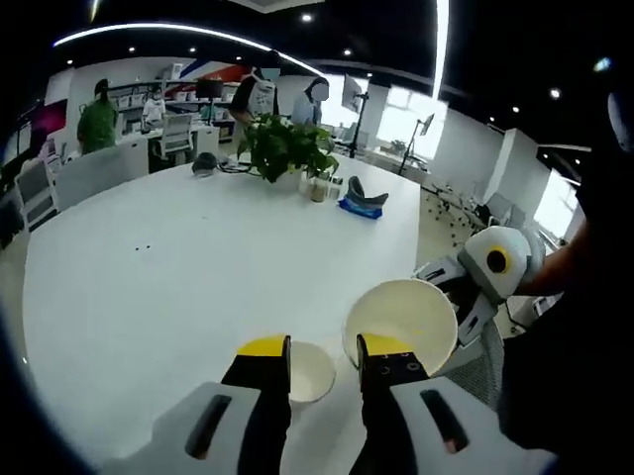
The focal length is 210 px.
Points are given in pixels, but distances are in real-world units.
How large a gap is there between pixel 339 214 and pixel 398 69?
495.8 centimetres

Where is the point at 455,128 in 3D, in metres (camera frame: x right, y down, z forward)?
(3.393, -2.781, 4.005)

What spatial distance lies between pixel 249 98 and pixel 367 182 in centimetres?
106.9

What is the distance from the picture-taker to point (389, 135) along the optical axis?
491.4cm

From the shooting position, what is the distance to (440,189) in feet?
13.624

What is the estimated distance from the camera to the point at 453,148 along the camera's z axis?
422.6cm

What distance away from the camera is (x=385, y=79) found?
166.81 inches

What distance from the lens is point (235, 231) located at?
546mm

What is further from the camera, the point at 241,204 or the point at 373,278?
the point at 241,204

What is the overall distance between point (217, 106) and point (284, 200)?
5503 mm

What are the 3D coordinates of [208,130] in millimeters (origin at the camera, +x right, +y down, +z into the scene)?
(-1665, -1579, 2467)

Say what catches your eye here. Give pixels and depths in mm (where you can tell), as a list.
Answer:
- small paper cup (309, 370): 195 mm
- tabletop (178, 277): 361 mm
- folded cloth (363, 202): 780 mm
- potted plant (285, 148): 667 mm
- larger paper cup (401, 319)

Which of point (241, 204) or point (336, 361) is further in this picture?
point (241, 204)

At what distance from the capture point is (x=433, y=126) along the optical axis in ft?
14.047

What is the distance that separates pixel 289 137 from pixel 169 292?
0.625 m

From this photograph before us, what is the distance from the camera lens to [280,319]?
1.162 ft

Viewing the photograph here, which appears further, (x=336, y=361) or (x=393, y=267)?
(x=393, y=267)

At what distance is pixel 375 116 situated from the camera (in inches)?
192.55
